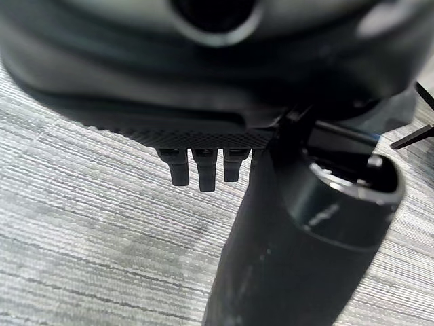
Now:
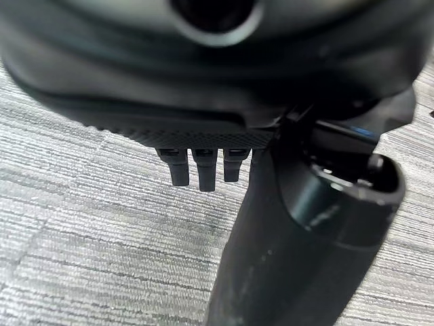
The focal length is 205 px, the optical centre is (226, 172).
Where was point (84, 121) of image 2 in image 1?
on the gripper
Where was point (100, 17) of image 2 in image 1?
on the gripper
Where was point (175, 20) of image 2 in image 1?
on the gripper
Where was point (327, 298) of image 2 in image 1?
on the gripper
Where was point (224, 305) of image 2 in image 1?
on the gripper
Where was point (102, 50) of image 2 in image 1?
on the gripper
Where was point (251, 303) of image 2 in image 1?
on the gripper
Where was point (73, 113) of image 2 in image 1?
on the gripper
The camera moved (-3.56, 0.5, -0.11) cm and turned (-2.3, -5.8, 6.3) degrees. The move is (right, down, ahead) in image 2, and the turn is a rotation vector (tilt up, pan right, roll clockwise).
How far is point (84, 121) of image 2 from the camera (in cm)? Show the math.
Same point in image 1: it moves with the camera, so can't triangulate
Depth ≈ 6.3 cm
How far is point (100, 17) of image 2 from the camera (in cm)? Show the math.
Same point in image 1: it moves with the camera, so can't triangulate
Depth ≈ 3.9 cm
